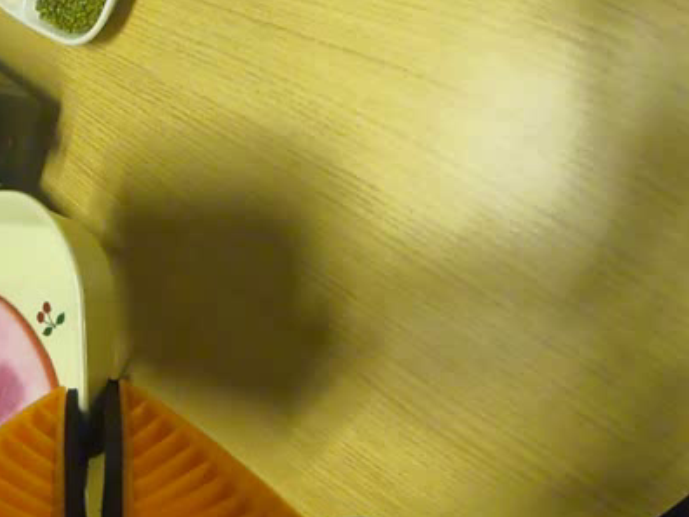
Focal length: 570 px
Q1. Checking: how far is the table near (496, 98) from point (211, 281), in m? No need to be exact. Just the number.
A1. 0.17

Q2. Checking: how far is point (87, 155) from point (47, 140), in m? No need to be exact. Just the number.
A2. 0.04

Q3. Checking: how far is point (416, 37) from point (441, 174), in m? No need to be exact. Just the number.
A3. 0.06

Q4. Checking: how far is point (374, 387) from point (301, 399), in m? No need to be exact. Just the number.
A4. 0.04

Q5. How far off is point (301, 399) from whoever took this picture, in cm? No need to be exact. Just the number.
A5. 28

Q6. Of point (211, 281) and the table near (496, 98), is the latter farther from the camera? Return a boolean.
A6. False

